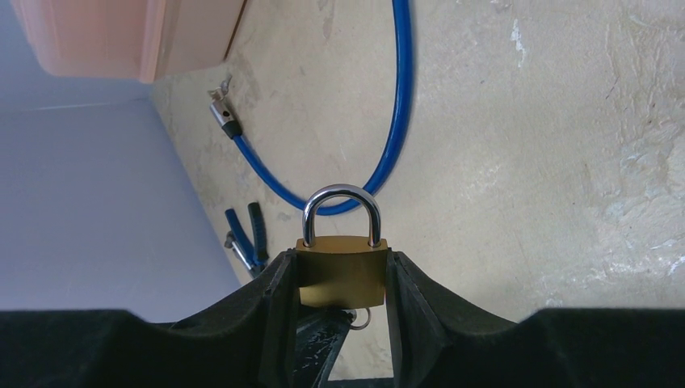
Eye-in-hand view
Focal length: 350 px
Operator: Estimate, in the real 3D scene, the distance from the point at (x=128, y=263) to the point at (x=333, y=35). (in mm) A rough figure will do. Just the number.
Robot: 590
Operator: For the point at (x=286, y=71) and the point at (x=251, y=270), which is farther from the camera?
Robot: point at (x=251, y=270)
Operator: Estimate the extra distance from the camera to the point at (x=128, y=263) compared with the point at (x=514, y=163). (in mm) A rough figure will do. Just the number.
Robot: 406
